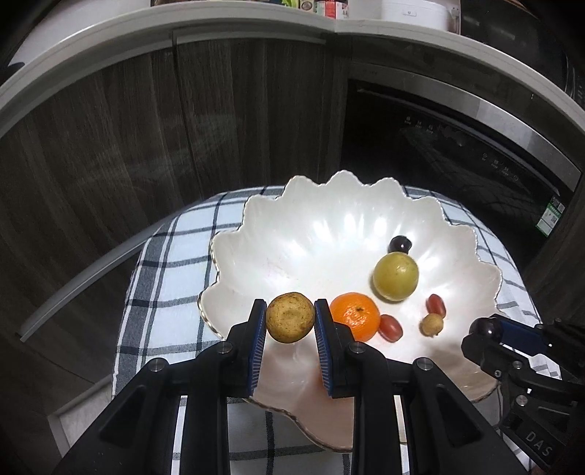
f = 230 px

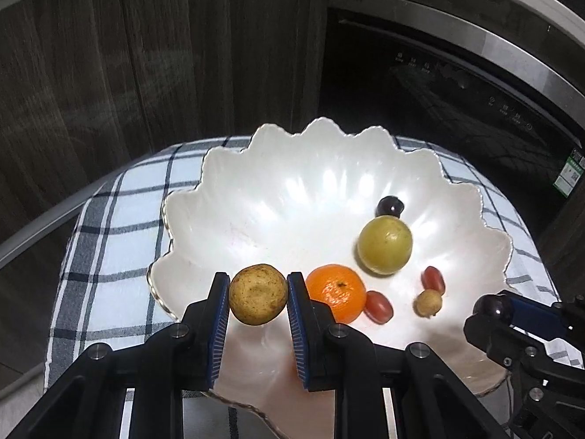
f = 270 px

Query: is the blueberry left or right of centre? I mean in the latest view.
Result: Right
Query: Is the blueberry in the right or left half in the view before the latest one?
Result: Right
